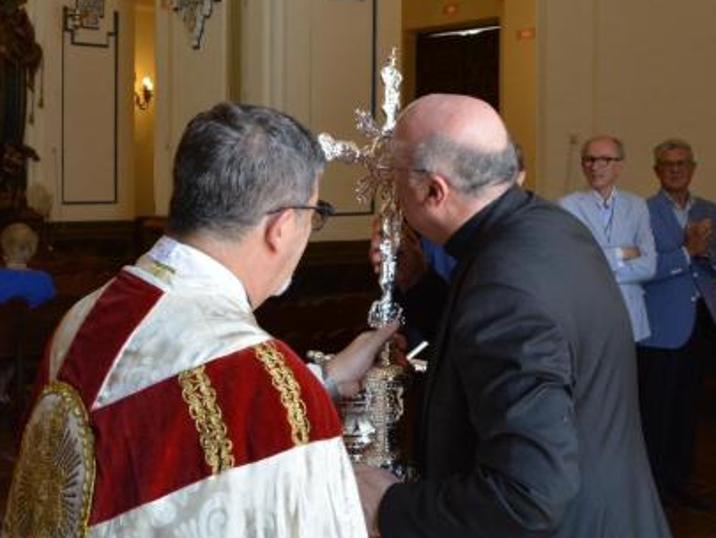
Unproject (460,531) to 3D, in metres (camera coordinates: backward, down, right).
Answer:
(-1.46, 0.36, 0.14)

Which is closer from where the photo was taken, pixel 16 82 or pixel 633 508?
pixel 633 508

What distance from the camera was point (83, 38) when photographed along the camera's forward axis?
39.8ft

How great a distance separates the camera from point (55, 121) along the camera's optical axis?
12.0 meters

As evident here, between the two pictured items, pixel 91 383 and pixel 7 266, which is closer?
pixel 91 383

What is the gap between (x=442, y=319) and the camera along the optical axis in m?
1.63

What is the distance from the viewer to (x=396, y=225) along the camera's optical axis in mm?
2108

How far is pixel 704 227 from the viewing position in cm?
412

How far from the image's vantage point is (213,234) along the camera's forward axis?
1321mm

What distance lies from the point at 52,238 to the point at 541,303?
1115 centimetres

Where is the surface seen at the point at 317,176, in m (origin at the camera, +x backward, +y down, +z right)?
(-1.36, -0.12, -0.05)

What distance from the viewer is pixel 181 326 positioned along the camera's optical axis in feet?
4.07

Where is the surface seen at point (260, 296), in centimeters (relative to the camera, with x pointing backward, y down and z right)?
(-138, 3, -13)

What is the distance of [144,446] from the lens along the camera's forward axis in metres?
1.22

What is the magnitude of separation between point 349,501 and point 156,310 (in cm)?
32

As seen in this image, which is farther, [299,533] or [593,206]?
[593,206]

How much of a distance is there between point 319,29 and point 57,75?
459 centimetres

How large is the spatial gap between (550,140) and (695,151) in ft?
3.12

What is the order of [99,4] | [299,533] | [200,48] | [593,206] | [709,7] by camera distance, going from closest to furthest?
1. [299,533]
2. [593,206]
3. [709,7]
4. [200,48]
5. [99,4]

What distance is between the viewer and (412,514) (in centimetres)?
151

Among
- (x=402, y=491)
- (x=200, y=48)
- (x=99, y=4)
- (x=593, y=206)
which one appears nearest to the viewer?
(x=402, y=491)

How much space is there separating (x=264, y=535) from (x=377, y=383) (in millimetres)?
740

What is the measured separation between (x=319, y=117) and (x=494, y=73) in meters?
5.16
